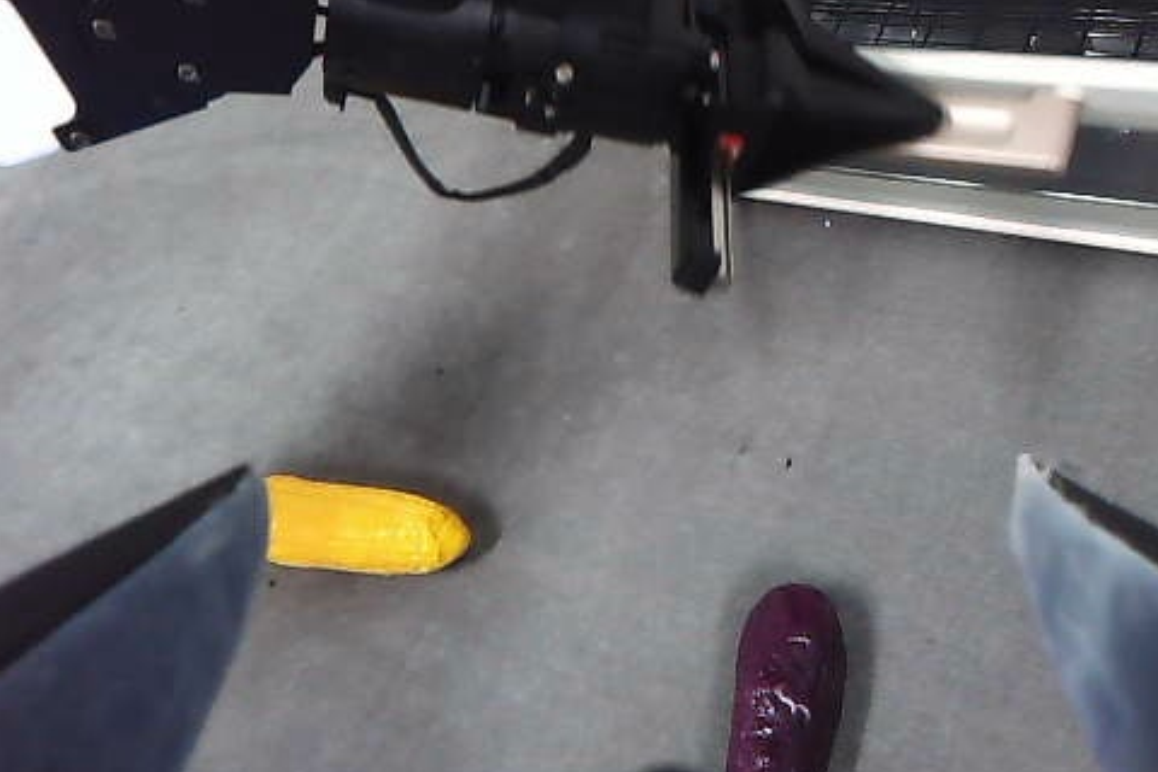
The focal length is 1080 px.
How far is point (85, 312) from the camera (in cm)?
72.8
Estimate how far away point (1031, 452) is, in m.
0.48
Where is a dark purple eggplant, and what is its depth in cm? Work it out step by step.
Location: (790, 683)
Endpoints: (733, 718), (836, 729)
Size in the image = √((836 - 733)² + (729 - 718)²) = 104 px
Physical size ≈ 4.0 cm
Distance from the camera = focal length × physical size / size in the image = 1080 × 4.0 / 104 = 41.5 cm
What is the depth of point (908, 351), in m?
0.53
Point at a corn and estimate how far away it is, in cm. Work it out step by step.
Location: (329, 524)
Endpoints: (362, 569), (369, 488)
Size in the image = √((369 - 362)² + (569 - 488)²) = 81 px
Physical size ≈ 3.8 cm
Distance from the camera = focal length × physical size / size in the image = 1080 × 3.8 / 81 = 50.7 cm
